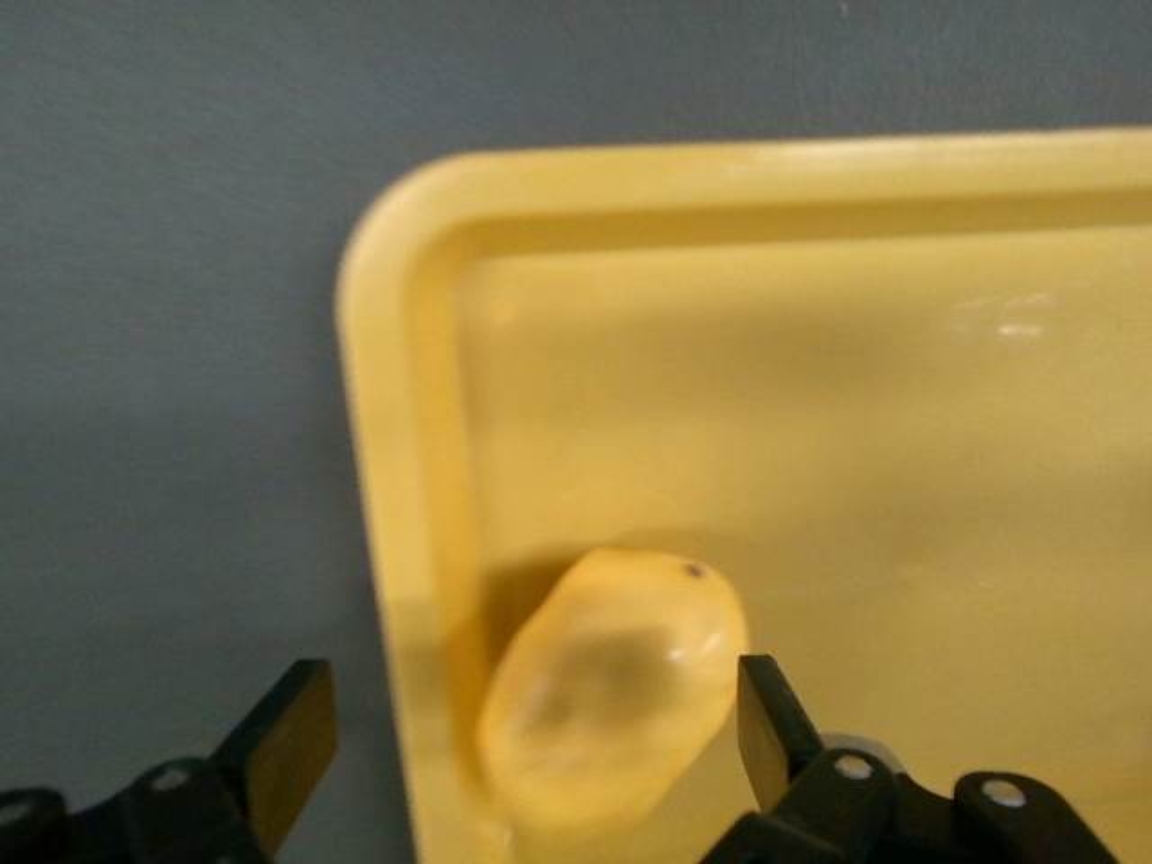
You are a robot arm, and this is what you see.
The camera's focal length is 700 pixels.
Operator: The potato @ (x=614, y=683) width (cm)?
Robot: About 5.7 cm, judging by the image.
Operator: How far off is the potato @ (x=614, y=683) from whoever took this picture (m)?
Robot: Maybe 0.178 m.
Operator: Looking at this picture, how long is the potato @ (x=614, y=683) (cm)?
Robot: It measures roughly 8.9 cm.
